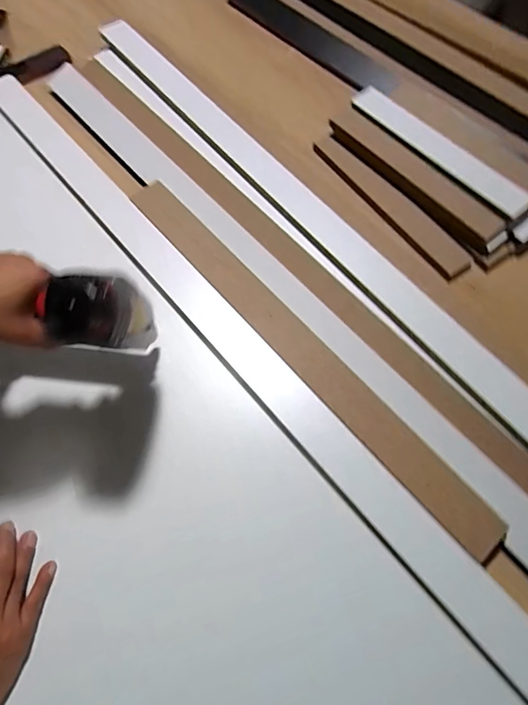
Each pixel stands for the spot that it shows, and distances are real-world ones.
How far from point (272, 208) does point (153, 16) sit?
1.967 feet

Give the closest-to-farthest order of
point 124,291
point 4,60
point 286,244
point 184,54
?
point 124,291
point 286,244
point 4,60
point 184,54

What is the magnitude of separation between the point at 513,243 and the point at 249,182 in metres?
0.38

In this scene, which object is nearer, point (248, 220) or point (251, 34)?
point (248, 220)

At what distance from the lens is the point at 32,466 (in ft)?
1.50

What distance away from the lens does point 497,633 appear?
37.8 centimetres

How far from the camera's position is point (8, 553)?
1.287 ft

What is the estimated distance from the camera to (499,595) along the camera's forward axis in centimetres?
39.2

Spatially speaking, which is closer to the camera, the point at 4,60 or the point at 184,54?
the point at 4,60

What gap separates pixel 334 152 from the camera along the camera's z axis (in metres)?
0.65

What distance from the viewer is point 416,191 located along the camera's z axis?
60.6 centimetres

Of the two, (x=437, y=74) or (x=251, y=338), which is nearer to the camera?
(x=251, y=338)

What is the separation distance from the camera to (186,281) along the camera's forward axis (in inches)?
21.48

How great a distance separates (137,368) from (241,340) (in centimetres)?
12.6

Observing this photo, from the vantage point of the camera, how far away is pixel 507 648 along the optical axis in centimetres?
37.3

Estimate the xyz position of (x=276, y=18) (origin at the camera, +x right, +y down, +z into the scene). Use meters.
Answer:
(0.023, -0.633, 0.807)

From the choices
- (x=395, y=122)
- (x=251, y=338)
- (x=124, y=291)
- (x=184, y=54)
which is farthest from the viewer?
(x=184, y=54)

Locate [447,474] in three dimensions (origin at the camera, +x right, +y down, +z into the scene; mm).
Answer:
(190, 126, 438)

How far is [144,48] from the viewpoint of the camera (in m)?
0.74

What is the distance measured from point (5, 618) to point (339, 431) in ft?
1.12

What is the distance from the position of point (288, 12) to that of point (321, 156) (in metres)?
0.37

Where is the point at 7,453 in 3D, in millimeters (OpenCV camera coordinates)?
(-279, 109, 461)

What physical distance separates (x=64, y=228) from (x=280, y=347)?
55.1 cm
